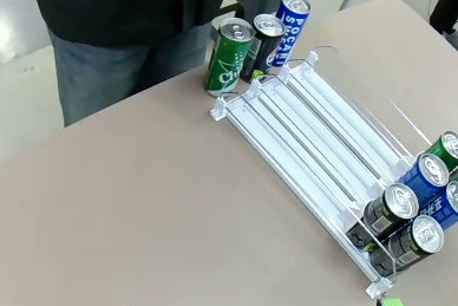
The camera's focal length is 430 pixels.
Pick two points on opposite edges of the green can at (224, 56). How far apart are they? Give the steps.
Physical size ≈ 4.9 cm
Opposite edges: (213, 52), (243, 63)
Size in the image = √((243 - 213)² + (63 - 52)²) = 32 px
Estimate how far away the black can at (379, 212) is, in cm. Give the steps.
Physical size ≈ 4.9 cm
Opposite edges: (371, 201), (393, 231)
Size in the image = √((393 - 371)² + (231 - 201)²) = 37 px
Depth = focal length × physical size / size in the image = 430 × 4.9 / 37 = 56.9 cm
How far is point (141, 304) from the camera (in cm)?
51.8
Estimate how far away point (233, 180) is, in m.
0.627
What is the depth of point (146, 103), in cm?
65.4
